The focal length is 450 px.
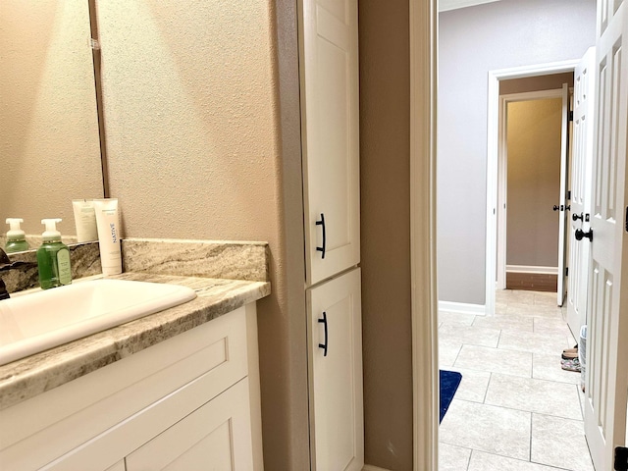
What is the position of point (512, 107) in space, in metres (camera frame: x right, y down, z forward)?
(2.57, -1.65, 5.76)

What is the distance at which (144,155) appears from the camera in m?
1.30

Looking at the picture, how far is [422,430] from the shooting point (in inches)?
63.9

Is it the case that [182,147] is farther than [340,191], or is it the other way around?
[340,191]

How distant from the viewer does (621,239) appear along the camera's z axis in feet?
4.41

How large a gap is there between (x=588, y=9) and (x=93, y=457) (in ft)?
13.1

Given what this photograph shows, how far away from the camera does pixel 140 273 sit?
1.32 metres

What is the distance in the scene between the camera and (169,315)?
2.90 ft

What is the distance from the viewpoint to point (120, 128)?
4.38ft

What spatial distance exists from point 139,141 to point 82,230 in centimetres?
31

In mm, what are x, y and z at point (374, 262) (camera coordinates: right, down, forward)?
(223, 100, 1646)

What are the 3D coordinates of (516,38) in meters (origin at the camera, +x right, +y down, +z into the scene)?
(1.60, -1.56, 3.53)

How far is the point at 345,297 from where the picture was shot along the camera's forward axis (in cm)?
155

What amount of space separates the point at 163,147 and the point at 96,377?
2.36 feet

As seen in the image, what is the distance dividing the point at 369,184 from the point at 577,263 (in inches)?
93.6

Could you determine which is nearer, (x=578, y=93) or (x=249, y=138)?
(x=249, y=138)

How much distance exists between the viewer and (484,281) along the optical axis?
385cm

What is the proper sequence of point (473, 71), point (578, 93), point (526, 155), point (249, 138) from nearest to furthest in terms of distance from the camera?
1. point (249, 138)
2. point (578, 93)
3. point (473, 71)
4. point (526, 155)

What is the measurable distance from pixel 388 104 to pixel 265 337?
2.98ft

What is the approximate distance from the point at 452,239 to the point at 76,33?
10.9 feet

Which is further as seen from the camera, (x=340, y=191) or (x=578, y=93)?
(x=578, y=93)

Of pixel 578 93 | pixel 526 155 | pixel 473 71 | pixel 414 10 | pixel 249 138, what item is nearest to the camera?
pixel 249 138

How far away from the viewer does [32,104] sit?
4.07 feet
